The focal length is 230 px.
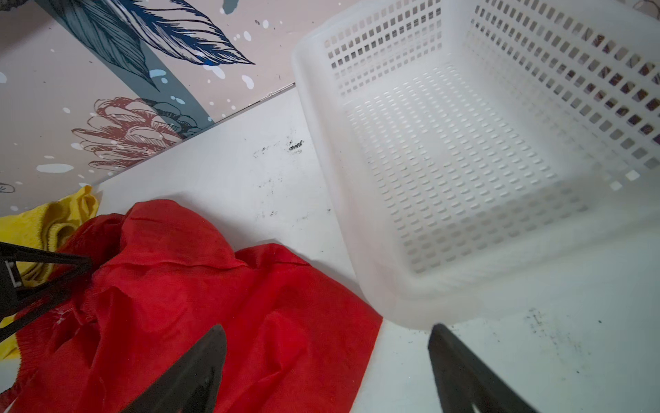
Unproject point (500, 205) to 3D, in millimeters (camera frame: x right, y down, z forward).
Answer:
(180, 3, 242)

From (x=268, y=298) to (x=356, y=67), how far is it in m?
0.320

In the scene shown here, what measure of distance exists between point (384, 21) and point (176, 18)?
0.334 metres

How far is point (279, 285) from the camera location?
0.268m

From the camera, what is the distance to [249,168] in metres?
0.392

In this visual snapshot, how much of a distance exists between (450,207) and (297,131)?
0.261m

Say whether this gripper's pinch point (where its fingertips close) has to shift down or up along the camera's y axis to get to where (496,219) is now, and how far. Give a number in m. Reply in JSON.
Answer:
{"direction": "up", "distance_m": 0.035}

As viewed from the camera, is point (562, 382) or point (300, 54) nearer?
point (562, 382)

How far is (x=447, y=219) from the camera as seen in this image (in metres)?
0.255

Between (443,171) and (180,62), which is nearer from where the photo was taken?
(443,171)

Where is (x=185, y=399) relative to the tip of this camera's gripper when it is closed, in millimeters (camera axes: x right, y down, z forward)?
(-41, 3, -26)

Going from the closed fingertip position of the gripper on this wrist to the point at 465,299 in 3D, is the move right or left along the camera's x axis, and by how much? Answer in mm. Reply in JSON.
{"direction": "right", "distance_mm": 80}

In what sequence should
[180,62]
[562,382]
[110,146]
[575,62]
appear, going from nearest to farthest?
[562,382] → [575,62] → [180,62] → [110,146]

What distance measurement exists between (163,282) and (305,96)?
0.779ft

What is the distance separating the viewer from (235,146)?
0.428 m

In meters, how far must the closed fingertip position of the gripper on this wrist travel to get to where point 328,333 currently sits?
0.150

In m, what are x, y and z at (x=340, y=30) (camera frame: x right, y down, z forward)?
(0.015, -0.215, 0.310)

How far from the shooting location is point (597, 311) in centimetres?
19.0

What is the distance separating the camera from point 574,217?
21.7cm

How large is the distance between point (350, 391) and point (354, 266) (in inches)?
4.98

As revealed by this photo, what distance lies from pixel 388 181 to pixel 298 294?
16.9cm

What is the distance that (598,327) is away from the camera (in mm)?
186

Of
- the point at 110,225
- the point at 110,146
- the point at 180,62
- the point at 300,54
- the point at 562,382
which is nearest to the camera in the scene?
the point at 562,382

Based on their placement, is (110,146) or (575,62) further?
(110,146)

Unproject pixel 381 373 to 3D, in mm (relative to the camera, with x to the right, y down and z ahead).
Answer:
(50, 151, 220)

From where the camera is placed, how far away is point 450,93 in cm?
32.6

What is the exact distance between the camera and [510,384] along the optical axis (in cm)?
18.8
